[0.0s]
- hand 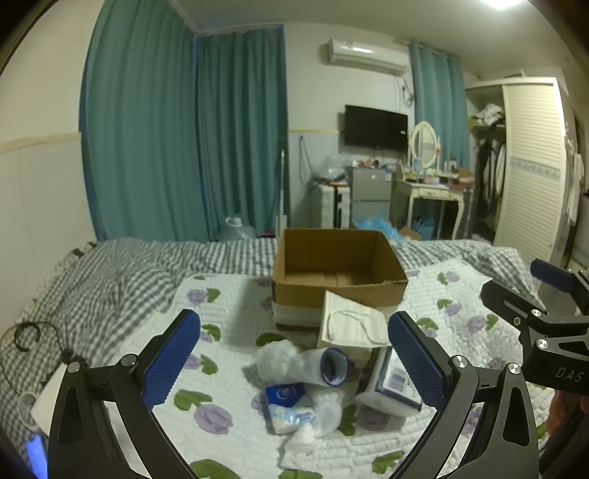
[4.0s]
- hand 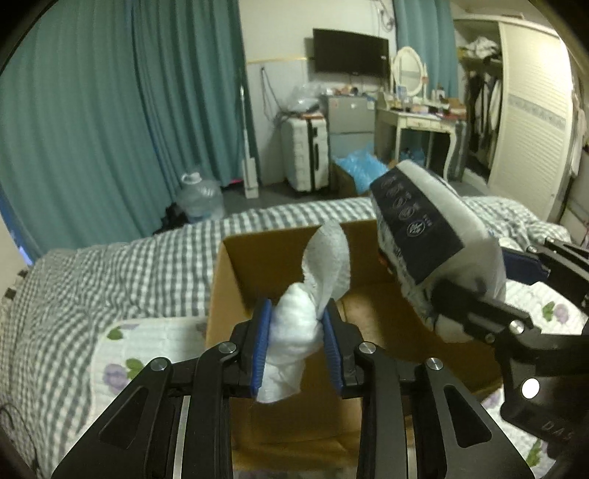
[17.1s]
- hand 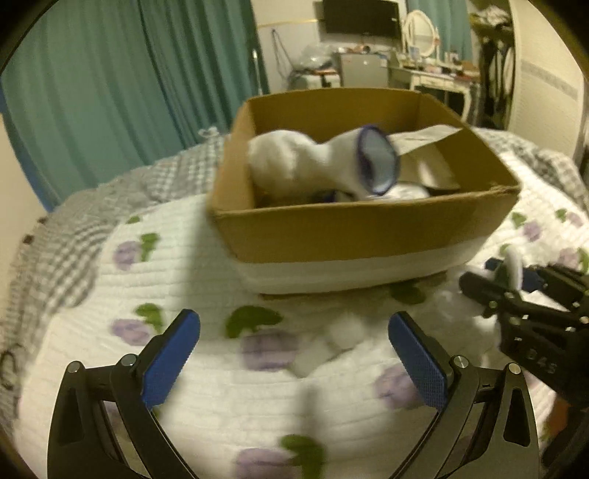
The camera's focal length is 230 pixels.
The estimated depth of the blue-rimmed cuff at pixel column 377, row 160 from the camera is 14.5 centimetres.
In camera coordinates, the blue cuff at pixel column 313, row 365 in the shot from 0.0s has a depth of 24.0 centimetres.
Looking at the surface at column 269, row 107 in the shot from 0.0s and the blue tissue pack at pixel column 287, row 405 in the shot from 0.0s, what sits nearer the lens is the blue tissue pack at pixel column 287, row 405 in the shot from 0.0s.
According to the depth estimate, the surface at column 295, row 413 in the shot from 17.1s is 13.5 centimetres from the camera.
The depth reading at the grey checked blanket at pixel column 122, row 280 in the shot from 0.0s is 38.4 centimetres.
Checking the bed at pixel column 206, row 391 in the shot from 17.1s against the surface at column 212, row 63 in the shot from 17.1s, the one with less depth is the bed at pixel column 206, row 391 in the shot from 17.1s.
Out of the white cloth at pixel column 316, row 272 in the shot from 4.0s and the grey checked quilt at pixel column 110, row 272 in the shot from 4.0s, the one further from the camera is the grey checked quilt.
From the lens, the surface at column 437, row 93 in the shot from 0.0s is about 176.9 centimetres away.
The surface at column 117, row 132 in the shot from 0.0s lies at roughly 81.1 centimetres from the camera.
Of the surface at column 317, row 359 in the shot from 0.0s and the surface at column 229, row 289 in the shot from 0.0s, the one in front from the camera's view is the surface at column 317, row 359 in the shot from 0.0s.
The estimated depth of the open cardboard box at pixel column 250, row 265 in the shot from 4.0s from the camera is 22.6 centimetres.
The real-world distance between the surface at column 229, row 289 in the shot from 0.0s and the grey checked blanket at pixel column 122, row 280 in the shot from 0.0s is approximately 24.8 centimetres.
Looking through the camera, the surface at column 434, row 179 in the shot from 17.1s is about 18.4 centimetres away.
